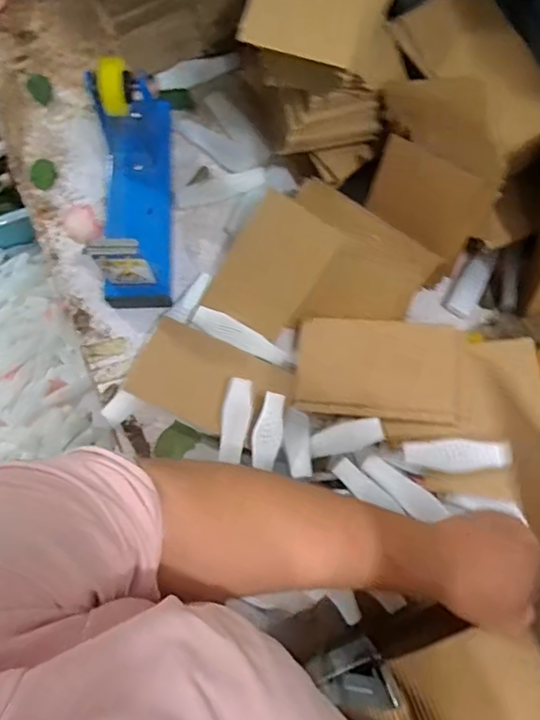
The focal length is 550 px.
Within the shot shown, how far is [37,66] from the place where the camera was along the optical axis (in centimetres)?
60.9

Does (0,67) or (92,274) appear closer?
(92,274)

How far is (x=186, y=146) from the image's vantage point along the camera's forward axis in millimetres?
594

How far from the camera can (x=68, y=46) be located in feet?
2.052

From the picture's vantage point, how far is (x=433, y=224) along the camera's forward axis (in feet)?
1.584

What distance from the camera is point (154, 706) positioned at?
0.186m

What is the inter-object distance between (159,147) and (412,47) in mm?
249

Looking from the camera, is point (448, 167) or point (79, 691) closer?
point (79, 691)

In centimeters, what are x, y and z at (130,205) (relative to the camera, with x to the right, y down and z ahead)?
(-13.8, -15.3, 55.1)

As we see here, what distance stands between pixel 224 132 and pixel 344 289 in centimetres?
21.9

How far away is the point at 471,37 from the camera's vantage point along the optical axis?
0.453 m

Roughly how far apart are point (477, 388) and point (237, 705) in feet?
1.161

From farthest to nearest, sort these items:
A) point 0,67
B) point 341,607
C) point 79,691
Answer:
point 0,67 → point 341,607 → point 79,691

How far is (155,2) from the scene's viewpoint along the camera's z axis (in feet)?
1.656

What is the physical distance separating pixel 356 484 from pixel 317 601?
11.1cm

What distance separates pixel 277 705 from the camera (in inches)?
8.65

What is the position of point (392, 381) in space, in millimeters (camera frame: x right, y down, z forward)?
(108, 19, 488)

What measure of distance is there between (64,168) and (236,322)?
26.1cm

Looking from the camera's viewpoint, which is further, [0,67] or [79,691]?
[0,67]

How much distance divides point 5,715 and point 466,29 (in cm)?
52.9

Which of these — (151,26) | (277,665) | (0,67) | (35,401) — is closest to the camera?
(277,665)

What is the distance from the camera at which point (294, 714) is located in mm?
223

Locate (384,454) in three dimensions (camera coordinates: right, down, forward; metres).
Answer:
(0.104, 0.085, 0.501)
